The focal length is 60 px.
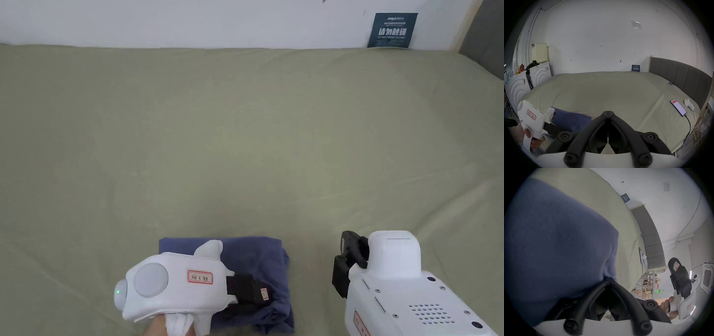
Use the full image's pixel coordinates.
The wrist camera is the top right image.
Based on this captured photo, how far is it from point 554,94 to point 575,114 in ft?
1.167

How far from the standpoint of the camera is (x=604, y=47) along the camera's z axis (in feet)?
3.170

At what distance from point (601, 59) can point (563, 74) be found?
2.639ft

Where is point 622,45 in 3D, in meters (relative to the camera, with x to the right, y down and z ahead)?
(0.245, -0.678, 0.951)

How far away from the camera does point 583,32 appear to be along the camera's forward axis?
0.823 m

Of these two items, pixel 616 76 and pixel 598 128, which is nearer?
pixel 598 128

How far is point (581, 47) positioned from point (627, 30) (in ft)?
2.920

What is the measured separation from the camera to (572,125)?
195 mm

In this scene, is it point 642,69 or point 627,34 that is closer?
point 627,34

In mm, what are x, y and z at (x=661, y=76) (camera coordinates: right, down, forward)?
(754, -112, 686)

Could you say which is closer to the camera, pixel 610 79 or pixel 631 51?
pixel 610 79

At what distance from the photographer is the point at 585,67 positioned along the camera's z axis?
1.111 metres

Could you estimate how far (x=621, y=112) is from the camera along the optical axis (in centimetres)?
28.2

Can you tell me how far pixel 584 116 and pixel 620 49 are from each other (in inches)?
43.49

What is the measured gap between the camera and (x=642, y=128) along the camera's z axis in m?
0.192

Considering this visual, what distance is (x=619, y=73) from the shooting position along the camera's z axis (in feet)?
3.106

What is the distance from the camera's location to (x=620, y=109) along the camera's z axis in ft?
0.979
